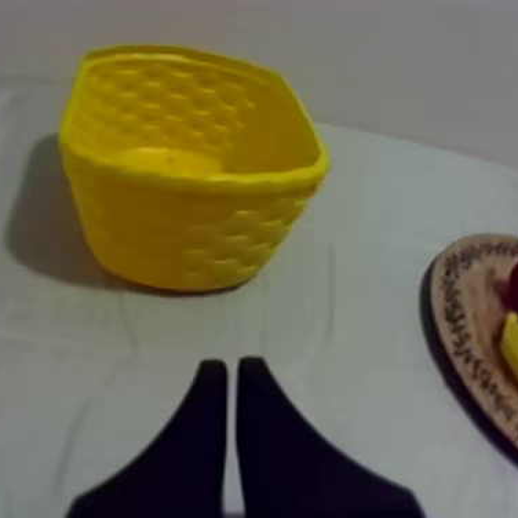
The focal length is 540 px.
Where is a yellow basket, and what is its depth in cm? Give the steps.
Location: (194, 228)
Opposite edges: (61, 142), (308, 199)
Size in pixels = sqrt((308 - 61)^2 + (199 - 142)^2) = 253 px
Actual size ≈ 17.1 cm
Depth = focal length * actual size / size in pixels = 540 * 17.1 / 253 = 36.5 cm
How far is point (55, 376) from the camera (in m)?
0.321
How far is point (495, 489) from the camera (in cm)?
31.1
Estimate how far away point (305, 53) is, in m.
0.645
